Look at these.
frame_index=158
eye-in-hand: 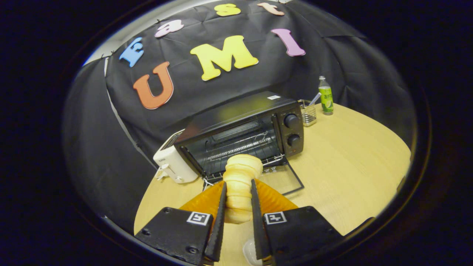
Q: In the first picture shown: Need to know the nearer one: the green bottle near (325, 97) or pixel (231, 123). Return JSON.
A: {"value": "pixel (231, 123)"}
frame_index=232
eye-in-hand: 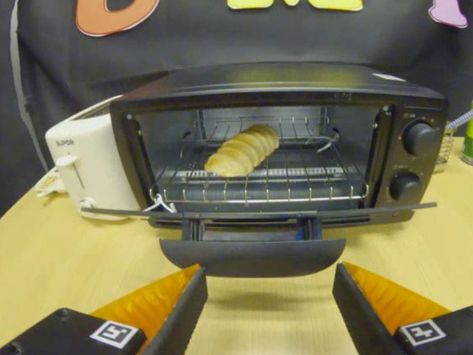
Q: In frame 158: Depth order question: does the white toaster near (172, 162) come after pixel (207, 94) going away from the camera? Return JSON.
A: {"value": false}
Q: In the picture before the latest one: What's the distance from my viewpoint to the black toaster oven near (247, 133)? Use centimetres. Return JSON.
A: {"value_cm": 47.9}
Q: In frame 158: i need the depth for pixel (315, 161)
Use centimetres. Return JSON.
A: {"value_cm": 29.9}
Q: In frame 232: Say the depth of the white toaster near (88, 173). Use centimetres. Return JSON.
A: {"value_cm": 30.1}
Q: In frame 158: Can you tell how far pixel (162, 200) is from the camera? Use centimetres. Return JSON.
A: {"value_cm": 31.6}
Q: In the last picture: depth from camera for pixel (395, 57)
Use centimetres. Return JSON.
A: {"value_cm": 51.4}
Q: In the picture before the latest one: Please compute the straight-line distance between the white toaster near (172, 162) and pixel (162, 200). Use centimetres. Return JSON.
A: {"value_cm": 20.6}
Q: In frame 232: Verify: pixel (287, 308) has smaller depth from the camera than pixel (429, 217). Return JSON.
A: {"value": true}
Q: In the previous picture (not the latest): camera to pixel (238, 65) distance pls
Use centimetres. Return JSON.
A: {"value_cm": 58.0}
